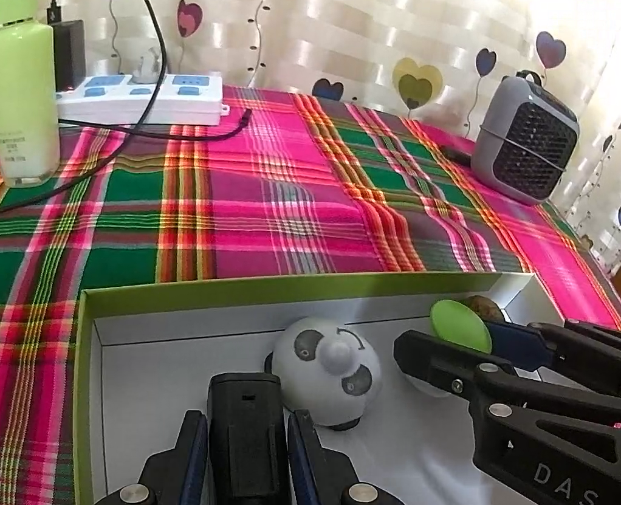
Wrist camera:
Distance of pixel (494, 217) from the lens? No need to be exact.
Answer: Maybe 33 cm.
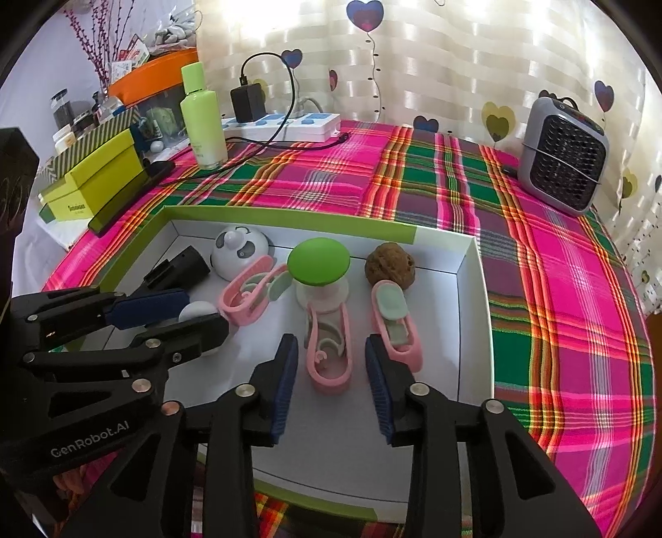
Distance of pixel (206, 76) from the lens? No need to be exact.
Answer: Maybe 37 cm.
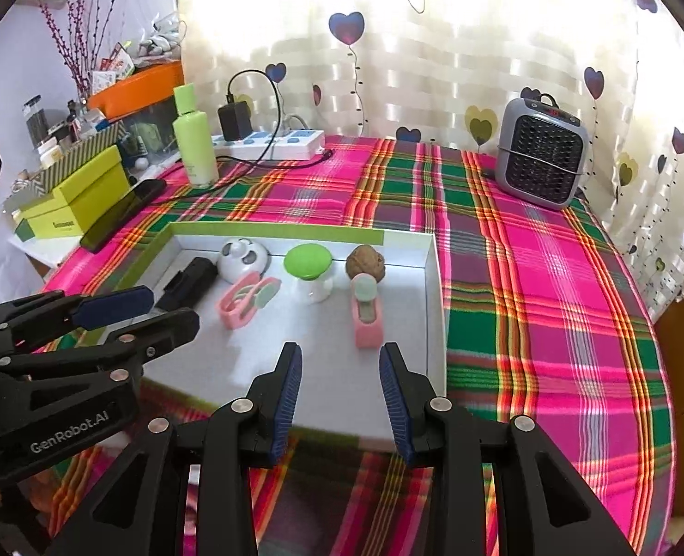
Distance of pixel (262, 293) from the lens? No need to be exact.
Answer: Maybe 20 cm.
